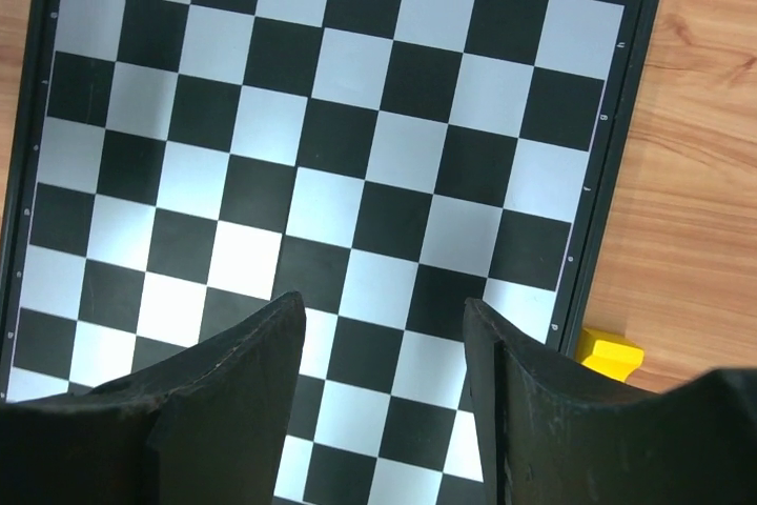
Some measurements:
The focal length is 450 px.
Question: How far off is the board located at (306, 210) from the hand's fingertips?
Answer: 4.1 in

